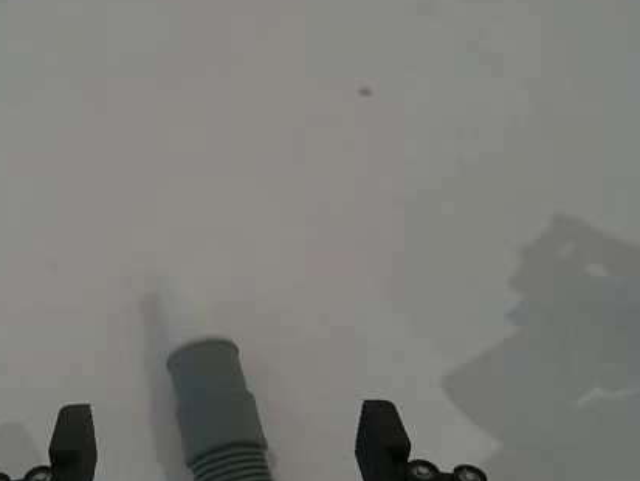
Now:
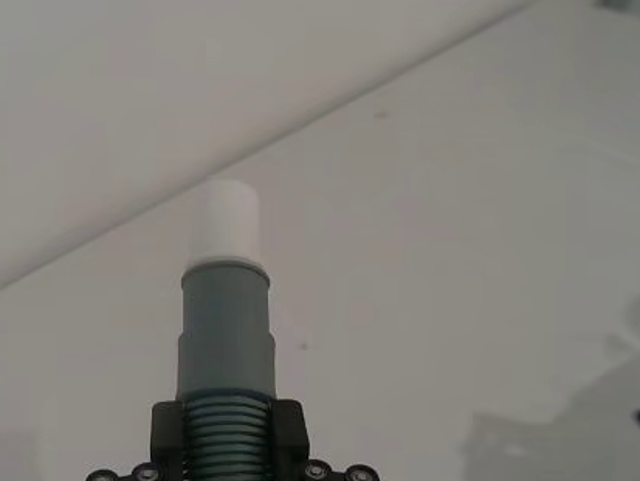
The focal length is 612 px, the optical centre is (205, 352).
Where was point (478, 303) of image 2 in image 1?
[628, 89]
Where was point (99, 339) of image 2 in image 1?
[129, 33]
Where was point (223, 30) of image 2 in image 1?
out of view
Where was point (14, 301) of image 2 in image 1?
out of view
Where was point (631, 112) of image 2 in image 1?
out of view
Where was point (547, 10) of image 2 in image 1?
out of view
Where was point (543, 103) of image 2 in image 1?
out of view
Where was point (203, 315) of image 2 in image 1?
moved
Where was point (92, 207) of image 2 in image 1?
out of view
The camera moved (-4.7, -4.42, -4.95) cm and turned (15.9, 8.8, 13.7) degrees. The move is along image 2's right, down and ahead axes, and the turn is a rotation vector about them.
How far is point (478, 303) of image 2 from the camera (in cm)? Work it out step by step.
Match in image 1: (628, 89)
Lens distortion: too large to triangulate
Depth by eye: about 38.6 cm
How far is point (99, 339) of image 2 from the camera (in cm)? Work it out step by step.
Match in image 1: (129, 33)
Lens distortion: small
With the camera's turn undone = (129, 33) rotated by (-15.9, -8.8, -13.7) degrees = (-8, 253)
Shift in x = -8 - 99 = -107 px
Pixels from centre = -8 - 205 = -213 px
Depth = (focal length * move right - pixels from centre * move ahead) / shift = (612 * (-4.7) - (-213) * (-4.95)) / (-107) = (-2876.4 - 1054.35) / (-107) = -3930.75 / (-107) = 36.7 cm
